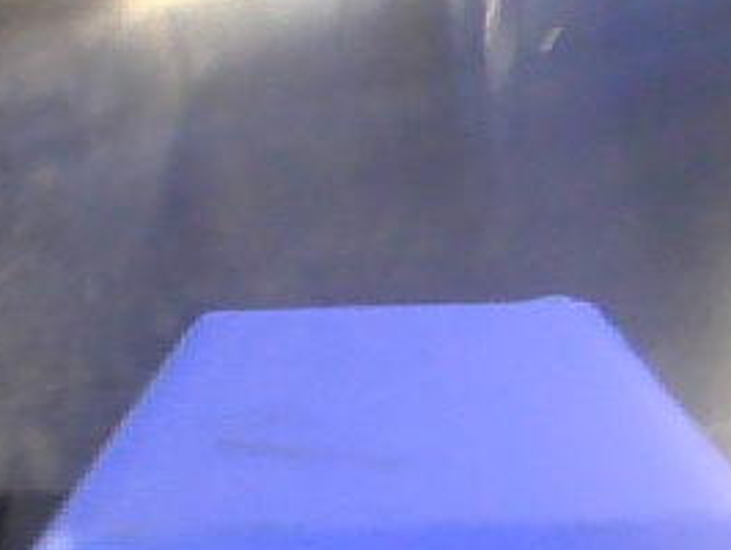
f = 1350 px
At what distance from the camera does pixel 234,416 appear? Reply in plain English.

Pixel 234,416 sits about 10.0 cm away.

Say whether pixel 485,342 is located less than 25 cm from the camera that shot this. Answer yes or no.

yes

Distance, pixel 446,485 to pixel 234,416? Reply in plain English.

Roughly 2.2 cm.

Give me the depth of pixel 166,424. Reply in plain English.

Approximately 9.9 cm.

Judging by depth only, is pixel 59,356 nearer to the viewer than pixel 446,485? Answer yes or no.

no

